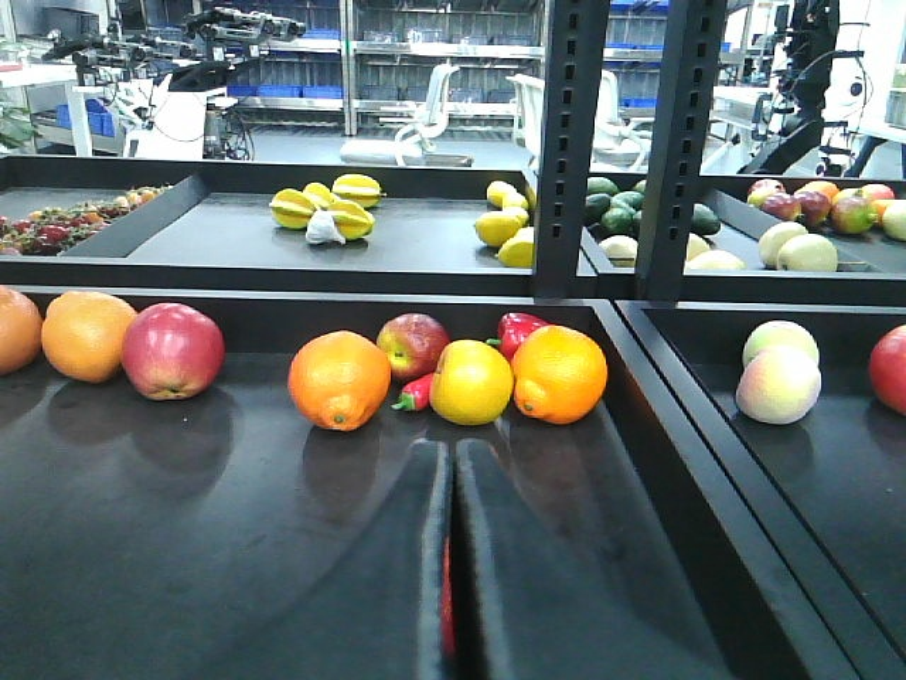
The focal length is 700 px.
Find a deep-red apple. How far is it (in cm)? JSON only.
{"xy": [174, 347], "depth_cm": 67.9}
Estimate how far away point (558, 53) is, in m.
0.73
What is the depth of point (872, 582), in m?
0.50
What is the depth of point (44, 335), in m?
0.72
